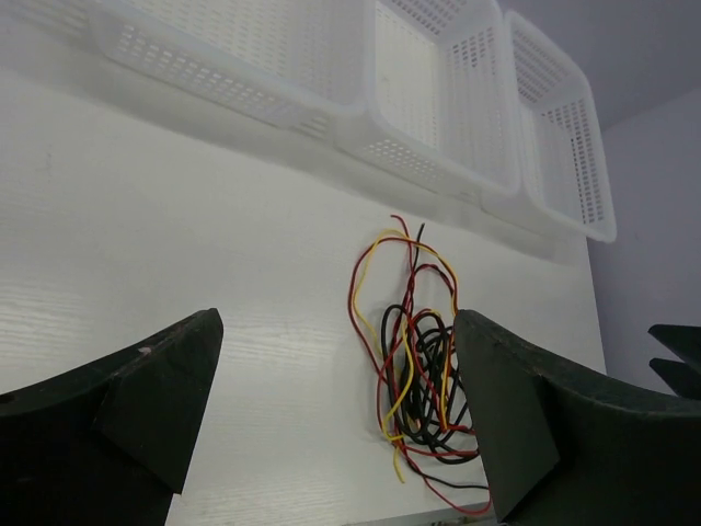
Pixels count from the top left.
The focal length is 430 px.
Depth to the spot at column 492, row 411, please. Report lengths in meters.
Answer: 0.109 meters
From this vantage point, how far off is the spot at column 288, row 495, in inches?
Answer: 15.3 inches
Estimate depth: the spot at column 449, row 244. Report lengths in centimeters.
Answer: 60.3 centimeters
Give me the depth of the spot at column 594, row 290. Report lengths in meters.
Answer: 0.891 meters
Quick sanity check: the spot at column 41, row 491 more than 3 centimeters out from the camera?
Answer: Yep
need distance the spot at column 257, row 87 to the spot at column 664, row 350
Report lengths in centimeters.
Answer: 83.0 centimeters
